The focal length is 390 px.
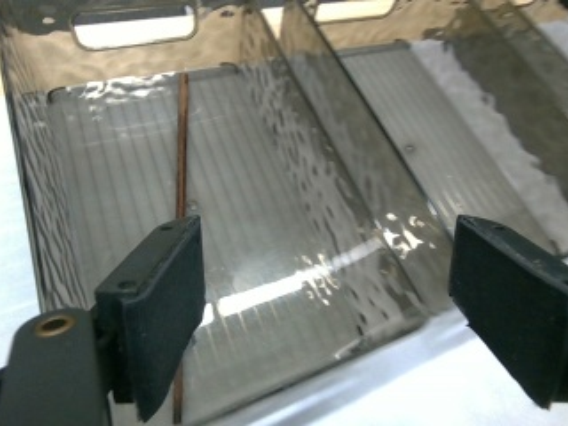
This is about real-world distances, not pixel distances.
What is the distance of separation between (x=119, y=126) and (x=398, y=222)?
21.0 cm

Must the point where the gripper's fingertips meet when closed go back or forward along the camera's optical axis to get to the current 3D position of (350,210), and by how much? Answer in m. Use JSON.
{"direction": "forward", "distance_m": 0.104}

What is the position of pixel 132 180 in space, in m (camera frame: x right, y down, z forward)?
(-0.104, -0.023, 0.267)

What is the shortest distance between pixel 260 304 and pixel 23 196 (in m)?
0.14

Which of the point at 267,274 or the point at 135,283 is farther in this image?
the point at 267,274

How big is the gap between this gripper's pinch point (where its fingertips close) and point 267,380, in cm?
14.0

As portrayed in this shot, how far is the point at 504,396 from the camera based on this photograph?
23.9cm

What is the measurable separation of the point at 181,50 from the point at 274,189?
0.14m

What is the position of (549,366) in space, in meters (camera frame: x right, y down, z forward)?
(0.049, 0.028, 0.068)

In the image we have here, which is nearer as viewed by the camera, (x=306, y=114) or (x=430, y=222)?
(x=430, y=222)

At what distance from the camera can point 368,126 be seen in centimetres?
23.8

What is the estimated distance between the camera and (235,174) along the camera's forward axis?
0.28 metres

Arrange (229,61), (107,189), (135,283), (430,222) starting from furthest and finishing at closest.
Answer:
(229,61), (107,189), (430,222), (135,283)

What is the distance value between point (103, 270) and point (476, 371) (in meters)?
0.24

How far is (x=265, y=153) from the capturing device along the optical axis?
296 millimetres

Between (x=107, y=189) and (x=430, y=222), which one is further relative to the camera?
(x=107, y=189)

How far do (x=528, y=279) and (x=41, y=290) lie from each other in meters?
0.17

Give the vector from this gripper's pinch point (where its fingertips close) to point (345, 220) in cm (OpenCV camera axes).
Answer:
(2.2, -0.3, 11.3)

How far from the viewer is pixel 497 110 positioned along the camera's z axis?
31.8 centimetres

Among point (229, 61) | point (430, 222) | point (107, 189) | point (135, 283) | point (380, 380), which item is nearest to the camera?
point (135, 283)

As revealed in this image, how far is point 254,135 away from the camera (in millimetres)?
302

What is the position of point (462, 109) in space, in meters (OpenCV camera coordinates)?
(0.166, -0.096, 0.350)

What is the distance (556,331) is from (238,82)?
305 mm

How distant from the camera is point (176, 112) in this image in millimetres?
302

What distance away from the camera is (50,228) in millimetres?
192

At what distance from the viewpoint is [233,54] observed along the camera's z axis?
325mm

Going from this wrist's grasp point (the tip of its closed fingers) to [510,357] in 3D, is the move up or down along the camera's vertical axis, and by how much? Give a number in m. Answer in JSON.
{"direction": "down", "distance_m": 0.023}
